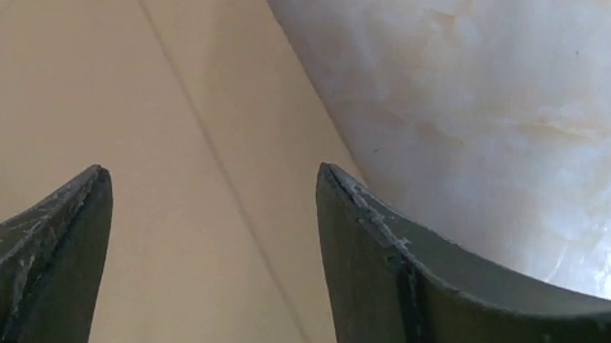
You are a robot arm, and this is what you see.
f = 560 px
end effector advance needed to reach the cardboard at (89, 34) (m) ... 0.14
TCP lateral offset to the cardboard at (89, 34) (m) ... 0.07 to the left
